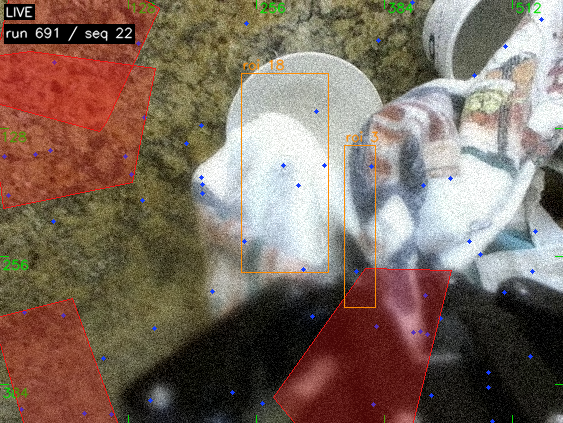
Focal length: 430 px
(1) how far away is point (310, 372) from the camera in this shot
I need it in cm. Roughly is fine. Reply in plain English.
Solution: Close to 13 centimetres.
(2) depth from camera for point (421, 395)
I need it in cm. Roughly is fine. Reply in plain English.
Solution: Around 7 centimetres.
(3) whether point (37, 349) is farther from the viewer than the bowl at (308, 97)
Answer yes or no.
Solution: Yes.
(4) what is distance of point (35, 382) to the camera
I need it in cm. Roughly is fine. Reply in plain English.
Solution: It's 57 centimetres away.
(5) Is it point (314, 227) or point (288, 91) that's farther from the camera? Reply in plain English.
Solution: Farther: point (288, 91)
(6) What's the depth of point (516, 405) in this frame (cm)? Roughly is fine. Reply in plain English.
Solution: Looks like 7 centimetres.
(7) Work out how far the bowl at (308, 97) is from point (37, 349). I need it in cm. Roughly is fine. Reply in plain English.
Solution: About 45 centimetres apart.
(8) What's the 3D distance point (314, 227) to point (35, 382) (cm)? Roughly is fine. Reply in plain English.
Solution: I'd say 57 centimetres.
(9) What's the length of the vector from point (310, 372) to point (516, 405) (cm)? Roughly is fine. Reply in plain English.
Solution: Somewhere around 7 centimetres.
